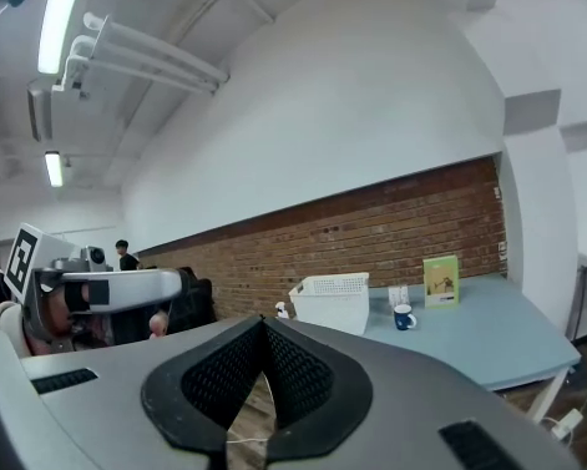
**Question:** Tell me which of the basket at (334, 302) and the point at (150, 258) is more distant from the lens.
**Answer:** point at (150, 258)

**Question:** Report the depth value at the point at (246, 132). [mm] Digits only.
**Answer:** 1403

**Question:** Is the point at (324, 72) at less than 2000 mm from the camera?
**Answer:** Yes

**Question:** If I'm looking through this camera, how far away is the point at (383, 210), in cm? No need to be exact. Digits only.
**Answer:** 118

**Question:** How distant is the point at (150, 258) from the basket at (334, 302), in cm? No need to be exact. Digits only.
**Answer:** 370

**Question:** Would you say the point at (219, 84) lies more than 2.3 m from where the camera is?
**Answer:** No

